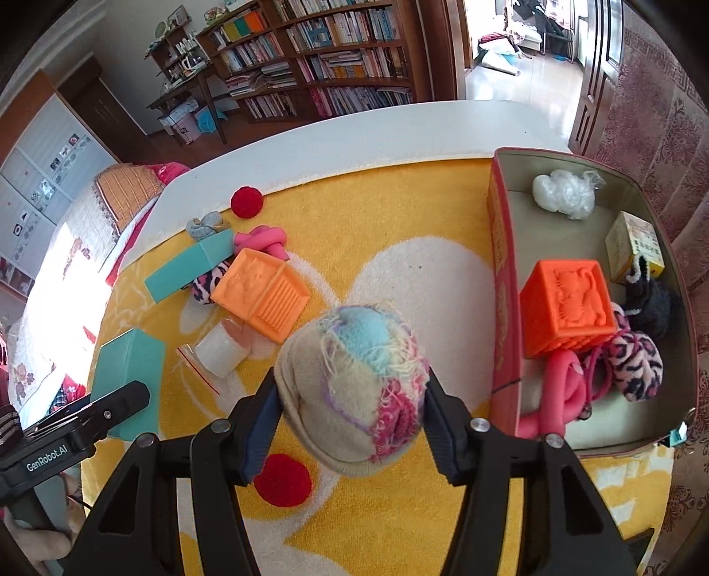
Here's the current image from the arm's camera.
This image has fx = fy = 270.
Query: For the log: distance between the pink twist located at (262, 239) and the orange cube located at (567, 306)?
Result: 260 millimeters
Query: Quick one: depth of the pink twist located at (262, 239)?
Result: 252 millimeters
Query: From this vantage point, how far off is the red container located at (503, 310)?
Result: 163 millimeters
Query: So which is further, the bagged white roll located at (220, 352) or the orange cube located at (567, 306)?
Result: The bagged white roll
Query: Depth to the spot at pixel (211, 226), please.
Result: 299 millimeters
